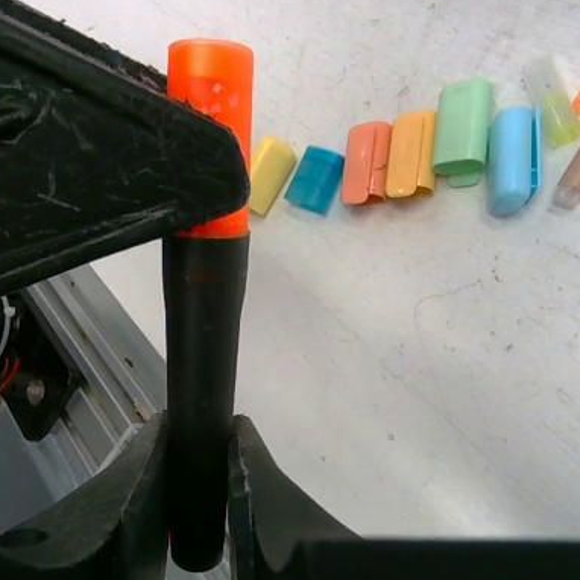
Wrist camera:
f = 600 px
[request] What is the longest dimension of the orange pen cap @ [368, 143]?
A: 4.1 cm B: 6.2 cm C: 14.2 cm D: 9.4 cm
[reply] A
[request] How wide is the orange pen cap @ [368, 143] where the fingers would close on it?
A: 2.0 cm B: 3.7 cm
[reply] A
